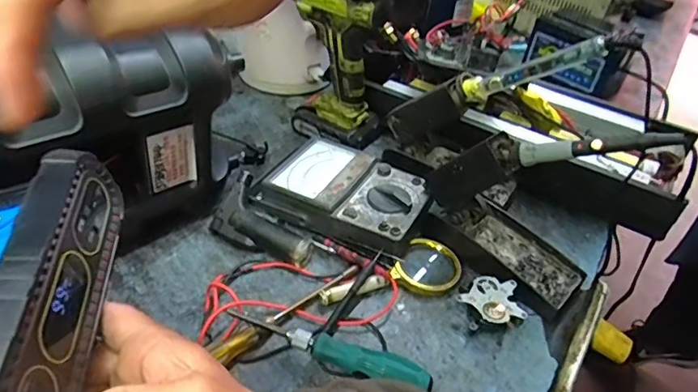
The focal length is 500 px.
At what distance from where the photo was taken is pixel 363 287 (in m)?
0.49

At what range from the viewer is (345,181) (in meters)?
0.55

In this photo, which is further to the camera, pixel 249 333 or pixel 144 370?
pixel 249 333

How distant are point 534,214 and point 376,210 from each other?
0.693 ft

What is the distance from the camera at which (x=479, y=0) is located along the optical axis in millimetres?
1033

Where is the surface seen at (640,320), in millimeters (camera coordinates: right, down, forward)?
(811, 346, 1390)

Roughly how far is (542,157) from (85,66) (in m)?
0.39

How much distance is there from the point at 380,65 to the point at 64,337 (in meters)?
0.71

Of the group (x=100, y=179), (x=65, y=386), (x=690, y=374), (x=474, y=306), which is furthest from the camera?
(x=690, y=374)

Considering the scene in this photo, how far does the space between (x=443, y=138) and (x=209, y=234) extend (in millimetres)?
317

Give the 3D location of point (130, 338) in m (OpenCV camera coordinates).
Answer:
(-0.124, 0.080, 0.282)

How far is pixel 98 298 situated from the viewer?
0.30 meters

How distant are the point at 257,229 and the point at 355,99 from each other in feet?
0.76

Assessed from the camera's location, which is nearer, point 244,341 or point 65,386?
point 65,386

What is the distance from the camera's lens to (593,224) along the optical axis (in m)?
0.60

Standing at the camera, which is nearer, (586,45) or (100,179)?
(100,179)

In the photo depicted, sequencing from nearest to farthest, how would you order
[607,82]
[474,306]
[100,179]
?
1. [100,179]
2. [474,306]
3. [607,82]

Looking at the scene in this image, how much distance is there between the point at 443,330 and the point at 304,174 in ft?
0.74

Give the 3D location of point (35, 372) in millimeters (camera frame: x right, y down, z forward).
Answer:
(-147, 83, 234)

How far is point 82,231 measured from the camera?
0.992ft

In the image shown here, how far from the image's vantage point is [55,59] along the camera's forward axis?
0.36m

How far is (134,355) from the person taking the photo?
0.28m

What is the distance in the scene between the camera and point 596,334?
526mm
